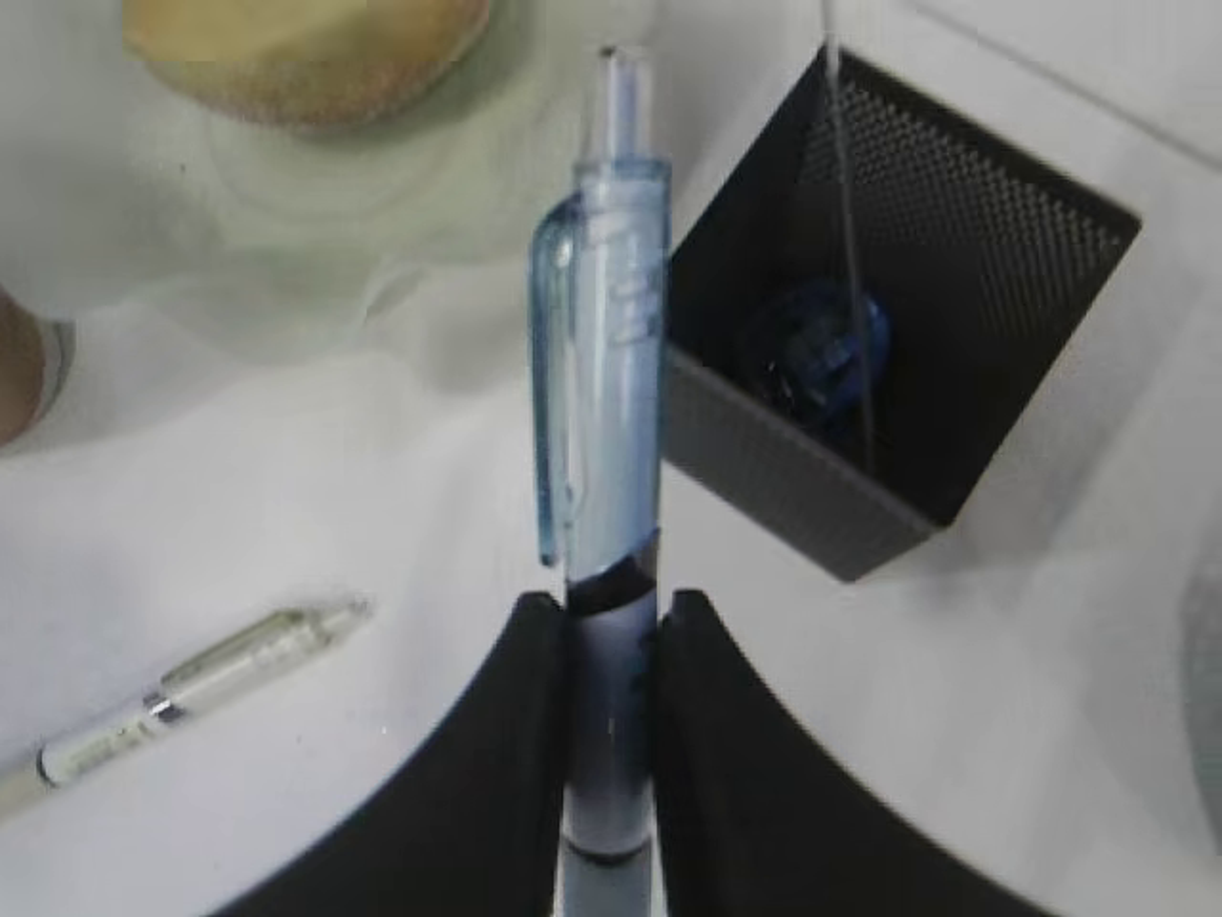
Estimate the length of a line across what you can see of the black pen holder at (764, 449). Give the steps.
Physical size ~ 7.1 cm
Edge pixels: (703, 212), (1019, 417)
Size in the image = sqrt((1019 - 703)**2 + (417 - 212)**2) = 377 px
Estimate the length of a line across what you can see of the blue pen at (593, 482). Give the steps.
Physical size ~ 1.5 cm
Edge pixels: (534, 481), (658, 485)
Size in the image = sqrt((658 - 534)**2 + (485 - 481)**2) = 124 px
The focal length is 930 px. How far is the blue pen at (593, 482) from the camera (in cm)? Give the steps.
Distance = focal length * physical size / size in the image = 930 * 1.5 / 124 = 11.2 cm
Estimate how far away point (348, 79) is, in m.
0.282
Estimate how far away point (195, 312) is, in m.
0.256
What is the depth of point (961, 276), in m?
0.229
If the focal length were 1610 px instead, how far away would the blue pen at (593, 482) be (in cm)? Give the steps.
Distance = focal length * physical size / size in the image = 1610 * 1.5 / 124 = 19.5 cm
